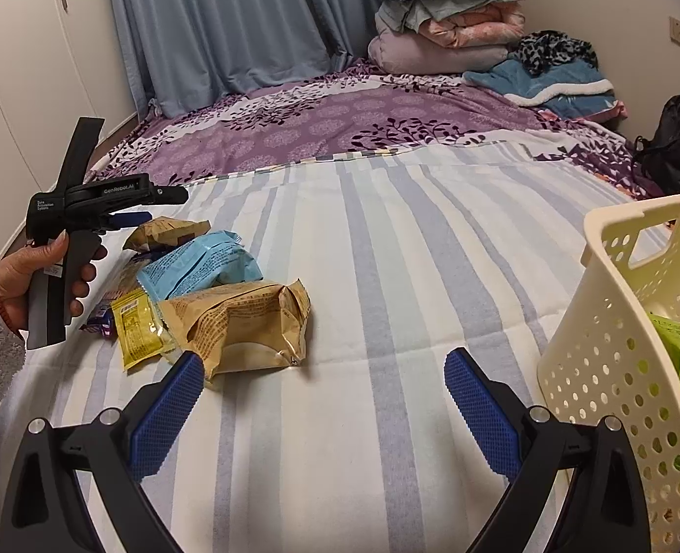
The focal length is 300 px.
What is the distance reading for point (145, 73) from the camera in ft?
3.155

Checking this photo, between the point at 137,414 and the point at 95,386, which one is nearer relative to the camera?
the point at 137,414

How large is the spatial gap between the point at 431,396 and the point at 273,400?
9.6 centimetres

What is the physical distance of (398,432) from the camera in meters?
0.150

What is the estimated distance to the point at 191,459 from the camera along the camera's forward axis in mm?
148

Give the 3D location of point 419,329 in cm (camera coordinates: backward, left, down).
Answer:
(-19.3, -5.2, 3.5)

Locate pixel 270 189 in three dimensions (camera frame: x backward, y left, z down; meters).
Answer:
(-0.394, 0.094, -0.118)

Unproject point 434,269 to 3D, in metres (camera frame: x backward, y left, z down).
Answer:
(-0.230, -0.075, -0.005)

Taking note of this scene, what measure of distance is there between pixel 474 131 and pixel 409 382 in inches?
25.90

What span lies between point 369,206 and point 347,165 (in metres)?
0.250

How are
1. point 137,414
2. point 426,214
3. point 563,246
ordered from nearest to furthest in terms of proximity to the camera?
point 137,414
point 563,246
point 426,214

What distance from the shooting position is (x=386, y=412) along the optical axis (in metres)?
0.159

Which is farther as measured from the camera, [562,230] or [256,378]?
[562,230]

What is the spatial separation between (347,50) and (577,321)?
4.643ft

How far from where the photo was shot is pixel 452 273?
222mm

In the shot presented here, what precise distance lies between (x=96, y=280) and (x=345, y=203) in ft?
1.120

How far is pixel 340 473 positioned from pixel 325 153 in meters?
0.582

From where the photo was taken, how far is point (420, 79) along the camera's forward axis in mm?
896

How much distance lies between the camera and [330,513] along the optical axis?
0.122 metres

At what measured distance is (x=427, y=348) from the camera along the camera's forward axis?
0.182 meters

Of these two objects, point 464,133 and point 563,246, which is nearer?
point 563,246

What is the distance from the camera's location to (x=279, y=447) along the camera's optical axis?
15.2 cm

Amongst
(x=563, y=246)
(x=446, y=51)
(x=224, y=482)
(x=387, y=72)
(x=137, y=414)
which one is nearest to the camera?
(x=137, y=414)
